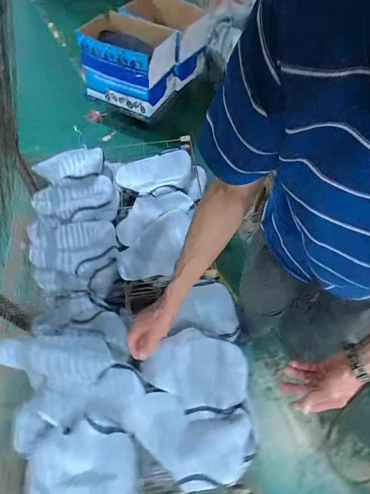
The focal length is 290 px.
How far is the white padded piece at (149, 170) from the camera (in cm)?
107.8
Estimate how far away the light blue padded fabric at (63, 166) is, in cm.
106.0
